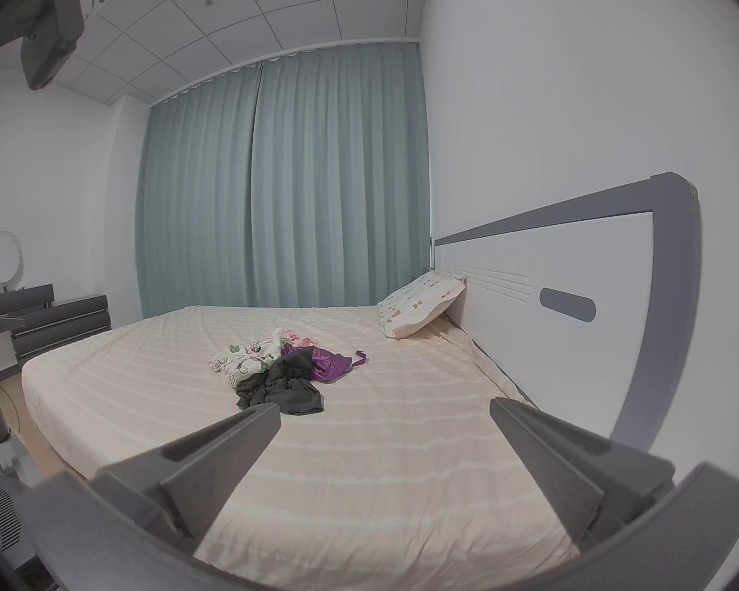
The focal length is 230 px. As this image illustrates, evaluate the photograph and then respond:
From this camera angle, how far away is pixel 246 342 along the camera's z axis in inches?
37.70

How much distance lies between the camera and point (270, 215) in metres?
1.871

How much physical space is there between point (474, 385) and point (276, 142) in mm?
2309

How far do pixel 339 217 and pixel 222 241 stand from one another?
1156 mm

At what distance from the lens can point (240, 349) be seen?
30.58 inches

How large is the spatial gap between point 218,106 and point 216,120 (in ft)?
0.600

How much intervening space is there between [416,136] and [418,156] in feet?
0.600

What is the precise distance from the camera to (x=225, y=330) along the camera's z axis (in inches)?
43.90

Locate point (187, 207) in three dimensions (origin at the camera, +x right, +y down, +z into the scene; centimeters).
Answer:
(-188.2, -89.0, 191.5)

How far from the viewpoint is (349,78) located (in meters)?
1.620

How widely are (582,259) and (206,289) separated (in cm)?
263.7

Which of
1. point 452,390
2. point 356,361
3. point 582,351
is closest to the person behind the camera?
point 582,351

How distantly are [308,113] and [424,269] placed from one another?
69.00 inches

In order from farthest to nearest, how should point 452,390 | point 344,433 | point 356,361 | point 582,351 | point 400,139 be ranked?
1. point 400,139
2. point 356,361
3. point 452,390
4. point 344,433
5. point 582,351

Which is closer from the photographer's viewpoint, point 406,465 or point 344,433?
point 406,465

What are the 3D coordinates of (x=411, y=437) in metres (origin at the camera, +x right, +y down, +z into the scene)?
(0.081, 0.286, 0.417)

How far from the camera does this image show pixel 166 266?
2.041m

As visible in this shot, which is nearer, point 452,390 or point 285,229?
point 452,390

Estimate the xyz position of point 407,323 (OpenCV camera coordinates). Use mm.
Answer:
(155, 118, 943)

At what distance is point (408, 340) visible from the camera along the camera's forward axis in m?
0.952

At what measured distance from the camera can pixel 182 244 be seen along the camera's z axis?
1.984m

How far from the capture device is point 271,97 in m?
1.685

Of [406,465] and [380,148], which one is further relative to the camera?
[380,148]
